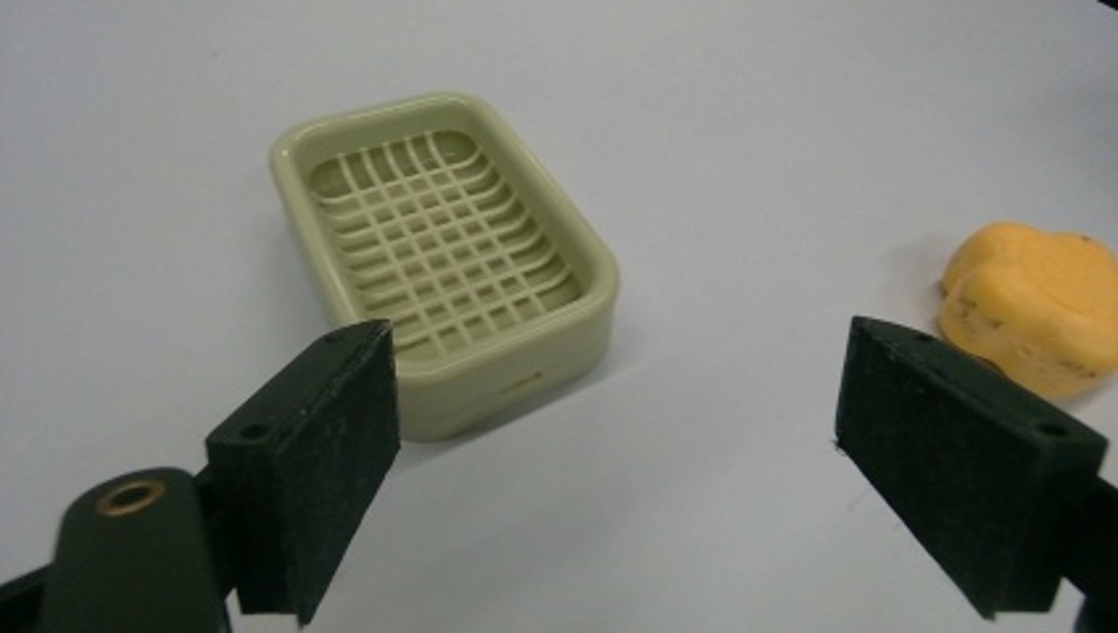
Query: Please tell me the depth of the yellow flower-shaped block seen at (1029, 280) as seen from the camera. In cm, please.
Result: 19.1 cm.
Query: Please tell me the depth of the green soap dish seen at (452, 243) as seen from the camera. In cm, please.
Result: 19.9 cm.
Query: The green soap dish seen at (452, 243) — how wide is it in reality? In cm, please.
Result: 8.4 cm.
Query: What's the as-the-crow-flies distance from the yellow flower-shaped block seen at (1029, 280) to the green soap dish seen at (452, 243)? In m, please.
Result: 0.196 m.
